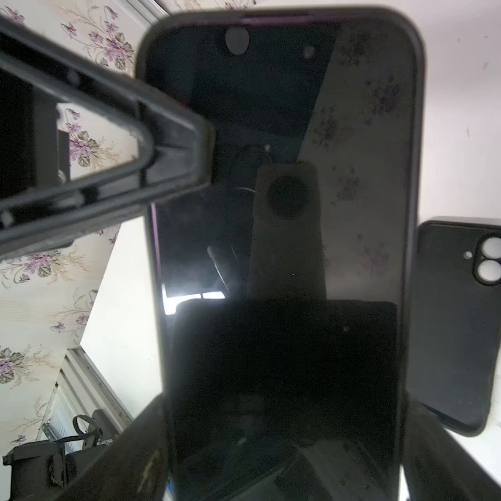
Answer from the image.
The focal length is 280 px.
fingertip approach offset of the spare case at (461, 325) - 4.5 in.
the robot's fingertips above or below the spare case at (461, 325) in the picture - Below.
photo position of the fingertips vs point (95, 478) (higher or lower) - Higher.
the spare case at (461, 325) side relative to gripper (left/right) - Right.
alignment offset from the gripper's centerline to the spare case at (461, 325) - Right 5.7 in, down 2.5 in.
